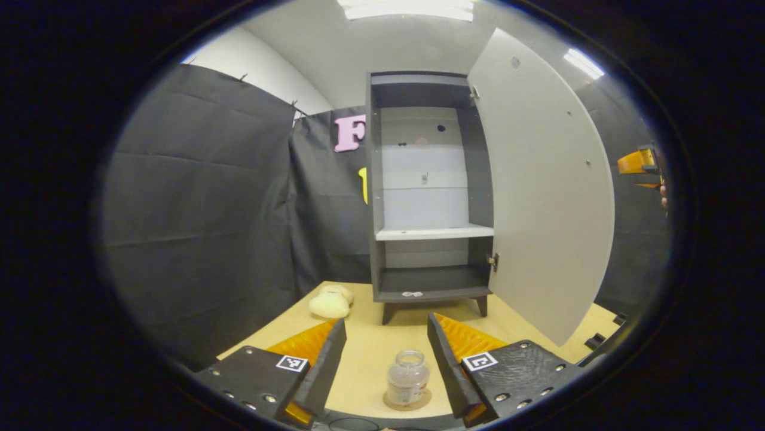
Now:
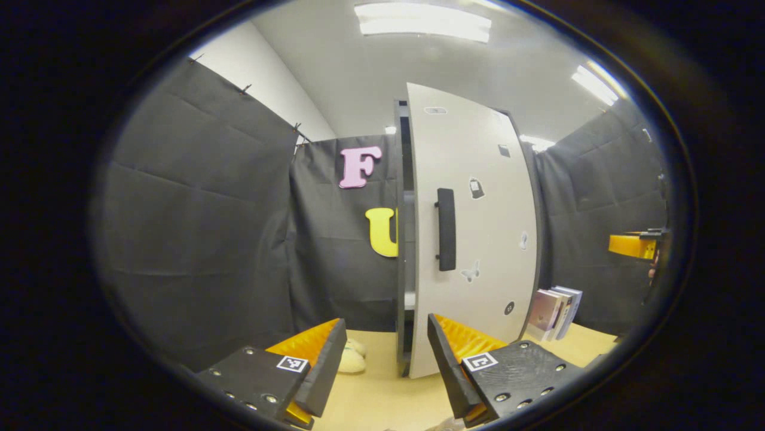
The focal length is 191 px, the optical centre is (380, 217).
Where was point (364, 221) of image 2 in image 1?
[357, 179]
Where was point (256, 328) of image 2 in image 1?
[259, 287]
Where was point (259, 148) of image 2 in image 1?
[259, 124]
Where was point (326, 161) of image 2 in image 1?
[321, 130]
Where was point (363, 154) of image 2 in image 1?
[355, 121]
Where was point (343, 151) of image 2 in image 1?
[337, 120]
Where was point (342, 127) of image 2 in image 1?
[337, 99]
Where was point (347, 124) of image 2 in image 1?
[342, 96]
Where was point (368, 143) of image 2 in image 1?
[359, 112]
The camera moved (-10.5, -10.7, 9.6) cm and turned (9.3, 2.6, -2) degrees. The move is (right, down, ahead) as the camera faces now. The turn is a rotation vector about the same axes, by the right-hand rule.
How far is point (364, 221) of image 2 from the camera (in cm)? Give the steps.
In image 1: (357, 179)
Lens distortion: small
With the camera's turn undone = (357, 179) rotated by (-9.3, -2.6, 2) degrees = (349, 209)
Parallax in x = 349 − 364 = -15 px
Pixels from centre = 349 − 380 = -31 px
Depth = (focal length × move right − pixels from centre × move ahead) / parallax = (191 × (-10.5) − (-31) × 9.6) / (-15) = (-2005.5 − (-297.6)) / (-15) = -1707.9 / (-15) = 113.9 cm
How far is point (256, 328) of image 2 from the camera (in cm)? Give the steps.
In image 1: (259, 287)
Lens distortion: too large to triangulate
Depth ≈ 66.4 cm
